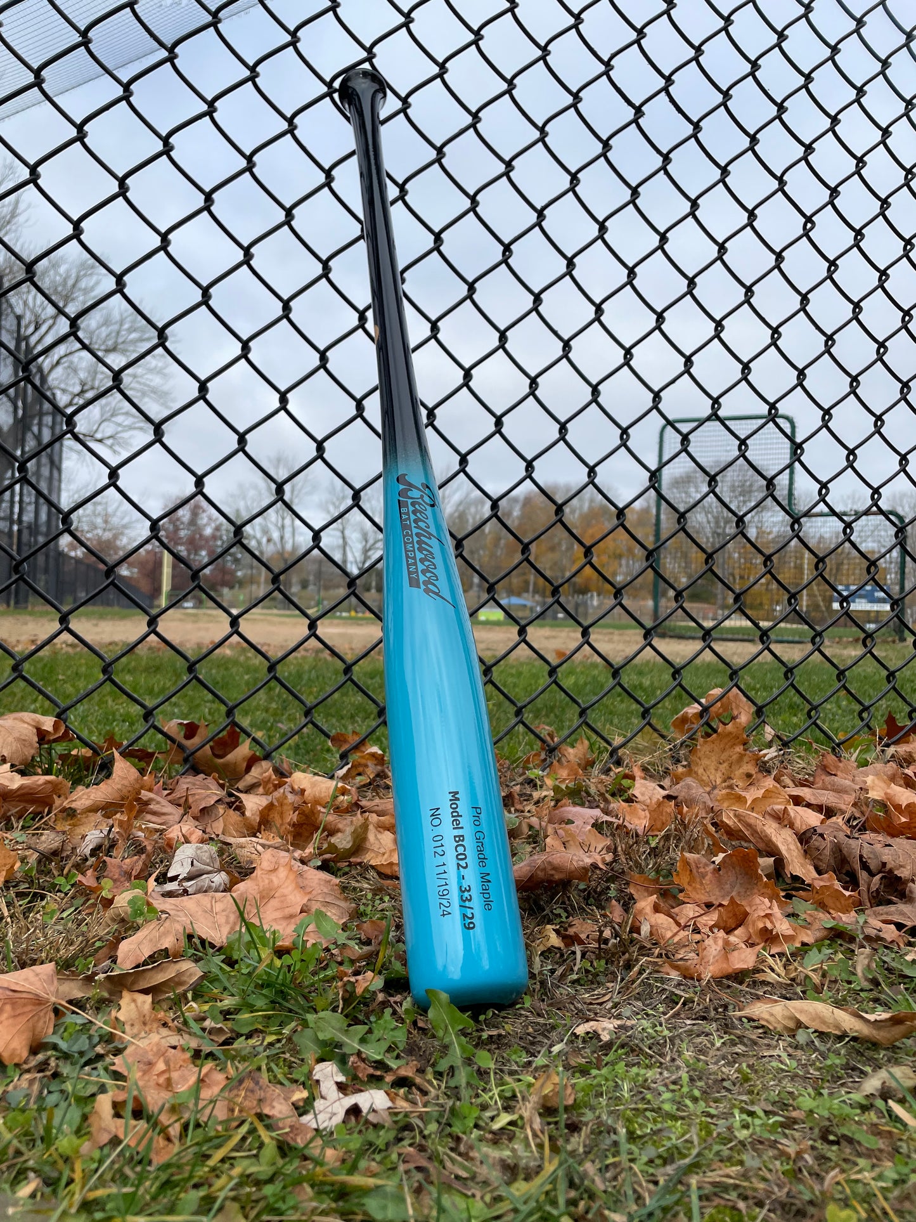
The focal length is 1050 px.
- please estimate depth for the baseball bat
- 93.3 centimeters
- dist the baseball bat at [428, 663] to the spot at pixel [260, 963]?
- 29.1 centimeters
- Checking: how far is the spot at pixel [404, 758] from my camera right now?
- 89.9 centimeters
